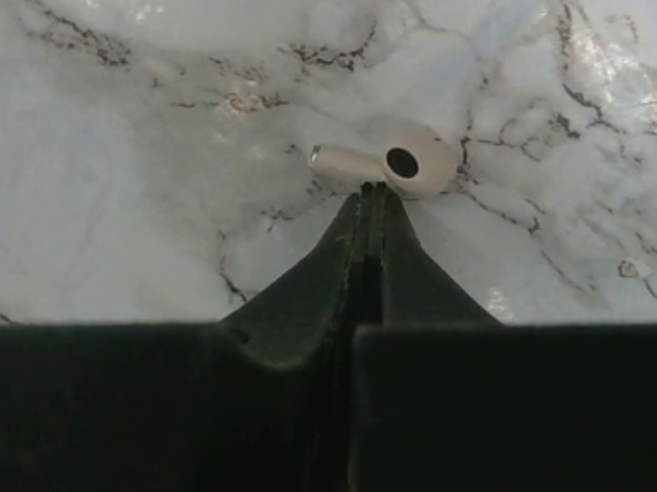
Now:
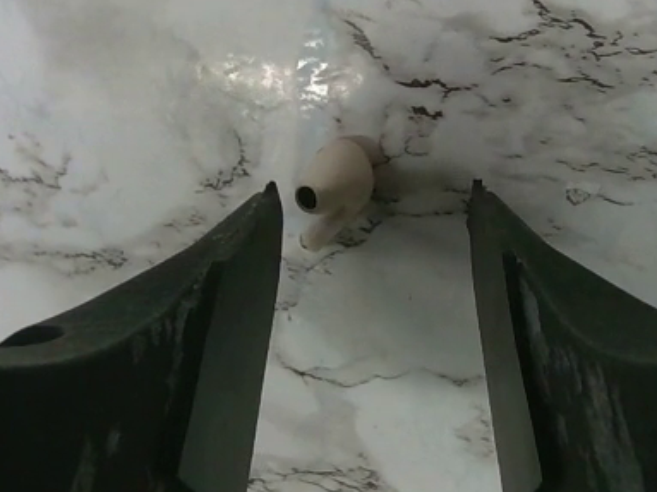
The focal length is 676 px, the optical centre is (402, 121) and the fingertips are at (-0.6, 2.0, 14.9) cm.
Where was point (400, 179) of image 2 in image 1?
[496, 166]
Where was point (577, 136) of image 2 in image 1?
out of view
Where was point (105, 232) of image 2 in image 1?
[126, 19]
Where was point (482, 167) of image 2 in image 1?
[573, 200]
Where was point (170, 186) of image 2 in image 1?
[254, 25]
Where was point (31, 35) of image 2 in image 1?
out of view
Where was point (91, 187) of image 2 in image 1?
out of view
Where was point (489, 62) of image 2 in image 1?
[649, 122]
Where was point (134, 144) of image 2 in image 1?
out of view
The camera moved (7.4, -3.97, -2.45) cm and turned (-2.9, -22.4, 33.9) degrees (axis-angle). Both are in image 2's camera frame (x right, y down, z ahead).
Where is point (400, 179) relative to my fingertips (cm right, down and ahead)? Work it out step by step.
Same point in image 1: (496, 166)
Lens distortion: small
With the camera's turn undone = (496, 166) rotated by (2.9, 22.4, -33.9) degrees = (781, -16)
Parallax in x = 781 − 400 = 381 px
Pixels from centre = 781 − 402 = 379 px
Depth = (focal length × move right − pixels from centre × move ahead) ÷ parallax = (676 × 7.4 − 379 × (-2.45)) ÷ 381 = (5002.4 − (-928.55)) ÷ 381 = 5930.95 ÷ 381 = 15.6 cm
Right of the camera = (x − centre x) × depth ÷ focal length = (400 − 402) × 15.6 ÷ 676 = 0.0 cm
Down from the camera = (y − centre y) × depth ÷ focal length = (179 − 121) × 15.6 ÷ 676 = 1.3 cm
From the fingertips = (right, down, depth) − fingertips = (0.0, 1.3, 15.6) − (-0.6, 2.0, 14.9) = (0.6, -0.7, 0.7) cm
If I closed now, would that point be between the fingertips? maybe
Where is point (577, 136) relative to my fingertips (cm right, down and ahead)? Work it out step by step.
Same point in image 1: out of view, so can't triangulate
Estimated depth ≈ 14.2 cm
Right of the camera = (x − centre x) × depth ÷ focal length = (577 − 402) × 14.2 ÷ 676 = 3.7 cm
Down from the camera = (y − centre y) × depth ÷ focal length = (136 − 121) × 14.2 ÷ 676 = 0.3 cm
From the fingertips = (right, down, depth) − fingertips = (3.7, 0.3, 14.2) − (-0.6, 2.0, 14.9) = (4.3, -1.7, -0.7) cm
If I closed now, would that point be between the fingertips? maybe
